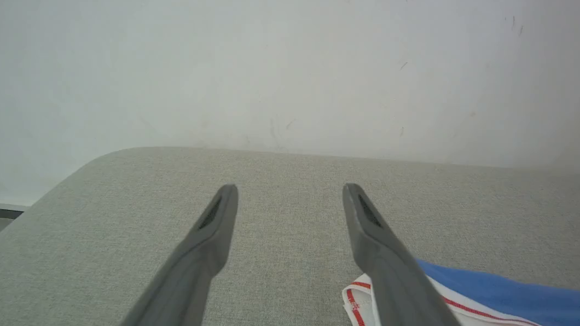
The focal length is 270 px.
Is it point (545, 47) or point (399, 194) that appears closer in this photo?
point (399, 194)

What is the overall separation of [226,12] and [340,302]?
1.514ft

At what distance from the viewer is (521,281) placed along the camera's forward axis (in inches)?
8.73

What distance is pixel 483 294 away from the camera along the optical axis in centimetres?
21.3

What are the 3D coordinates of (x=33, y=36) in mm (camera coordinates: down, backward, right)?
(-249, -513, -504)

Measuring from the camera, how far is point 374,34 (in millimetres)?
443

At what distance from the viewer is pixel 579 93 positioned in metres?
0.45

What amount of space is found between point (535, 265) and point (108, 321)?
1.212 ft

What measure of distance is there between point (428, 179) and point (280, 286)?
24.8 cm

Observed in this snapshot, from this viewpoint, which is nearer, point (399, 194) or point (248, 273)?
point (248, 273)

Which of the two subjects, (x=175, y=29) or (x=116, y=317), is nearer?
(x=116, y=317)

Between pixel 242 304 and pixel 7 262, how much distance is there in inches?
10.03

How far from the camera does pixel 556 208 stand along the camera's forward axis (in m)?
0.30

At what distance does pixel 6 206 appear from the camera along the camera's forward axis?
839 mm

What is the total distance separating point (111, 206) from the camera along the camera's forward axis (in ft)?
1.08

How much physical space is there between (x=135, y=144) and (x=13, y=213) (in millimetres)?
585

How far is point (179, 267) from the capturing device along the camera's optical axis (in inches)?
2.69

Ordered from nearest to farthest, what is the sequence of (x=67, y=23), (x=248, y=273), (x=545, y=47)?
1. (x=248, y=273)
2. (x=545, y=47)
3. (x=67, y=23)

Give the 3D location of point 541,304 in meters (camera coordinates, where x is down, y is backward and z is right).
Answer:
(0.114, -0.200, 0.200)

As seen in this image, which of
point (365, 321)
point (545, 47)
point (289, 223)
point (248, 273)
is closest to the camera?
point (365, 321)

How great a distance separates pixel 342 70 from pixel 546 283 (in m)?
0.40

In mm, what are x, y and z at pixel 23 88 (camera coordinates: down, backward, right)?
(-165, -586, -590)

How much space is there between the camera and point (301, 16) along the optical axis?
1.448ft
